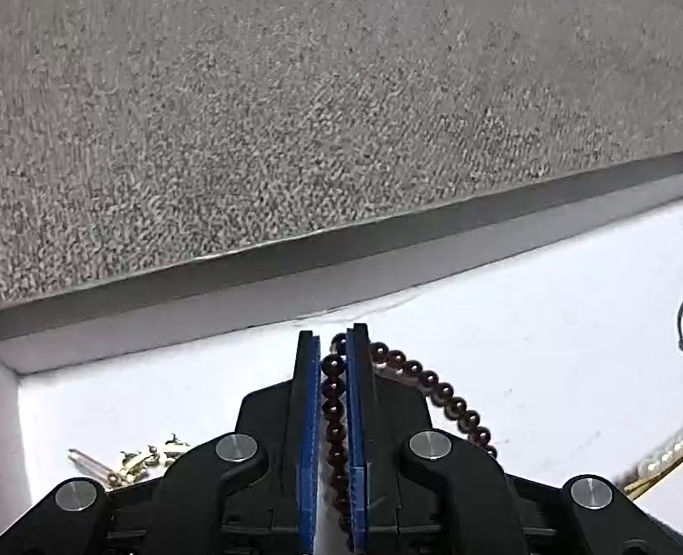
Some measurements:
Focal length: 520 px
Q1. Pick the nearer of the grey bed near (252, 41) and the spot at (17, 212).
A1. the spot at (17, 212)

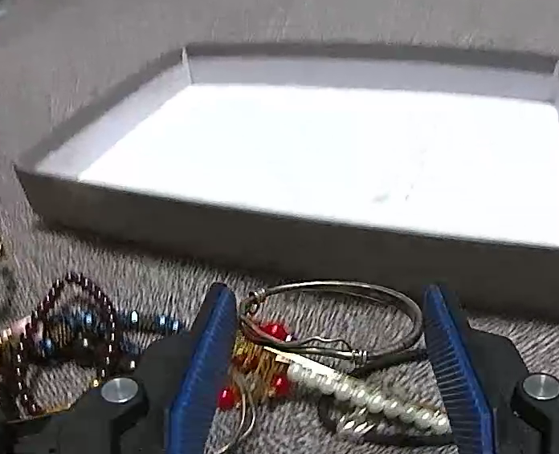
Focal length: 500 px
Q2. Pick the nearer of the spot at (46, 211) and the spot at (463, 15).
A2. the spot at (46, 211)

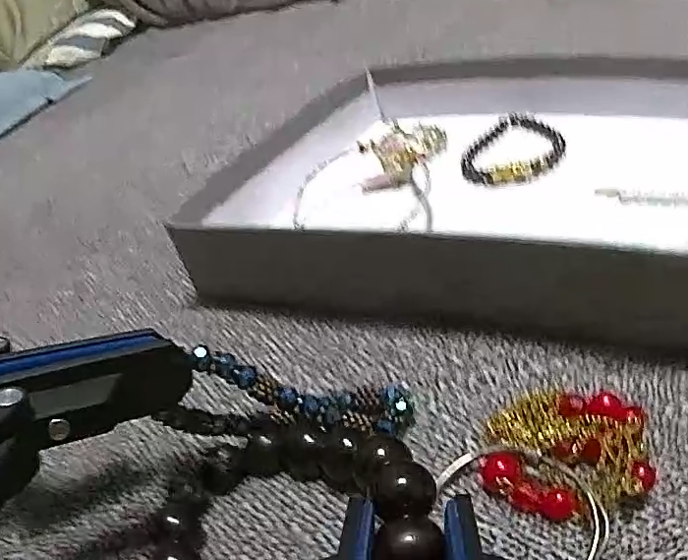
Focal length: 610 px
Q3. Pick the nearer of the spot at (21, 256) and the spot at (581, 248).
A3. the spot at (581, 248)

